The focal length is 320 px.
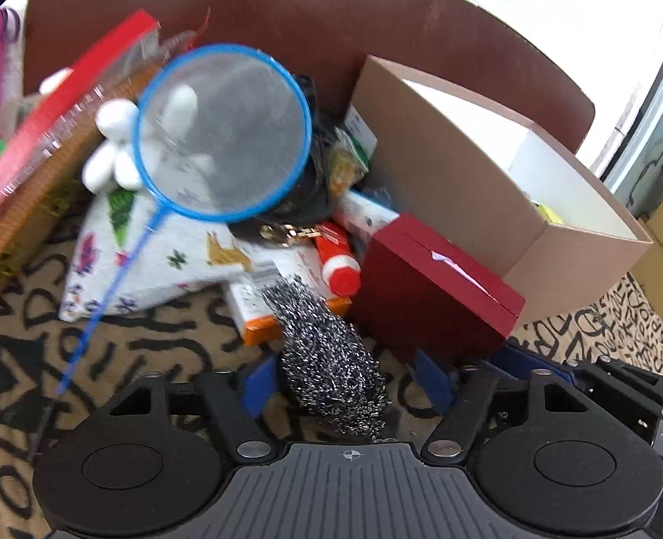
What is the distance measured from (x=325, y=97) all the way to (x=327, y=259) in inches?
9.17

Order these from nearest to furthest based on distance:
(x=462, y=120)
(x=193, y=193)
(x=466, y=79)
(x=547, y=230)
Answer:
(x=547, y=230) < (x=193, y=193) < (x=466, y=79) < (x=462, y=120)

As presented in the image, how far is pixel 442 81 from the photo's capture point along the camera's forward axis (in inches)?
12.85

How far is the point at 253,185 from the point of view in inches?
6.67

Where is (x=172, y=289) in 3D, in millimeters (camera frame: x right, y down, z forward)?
(-82, 10, 153)

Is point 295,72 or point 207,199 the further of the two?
point 295,72

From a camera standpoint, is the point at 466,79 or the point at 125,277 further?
the point at 466,79

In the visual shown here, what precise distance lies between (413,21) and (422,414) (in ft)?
1.249

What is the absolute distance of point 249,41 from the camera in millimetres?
260

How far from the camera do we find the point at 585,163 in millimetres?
586

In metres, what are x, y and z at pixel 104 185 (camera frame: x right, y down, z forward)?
(-0.130, -0.048, 0.147)

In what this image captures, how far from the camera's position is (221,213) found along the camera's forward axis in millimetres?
163

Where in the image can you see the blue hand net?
(223,139)

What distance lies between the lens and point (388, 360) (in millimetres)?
192

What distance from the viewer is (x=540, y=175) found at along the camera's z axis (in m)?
0.405

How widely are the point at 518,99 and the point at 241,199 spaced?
17.43 inches

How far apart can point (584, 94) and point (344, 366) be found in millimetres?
614

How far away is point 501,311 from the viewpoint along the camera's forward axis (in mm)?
137
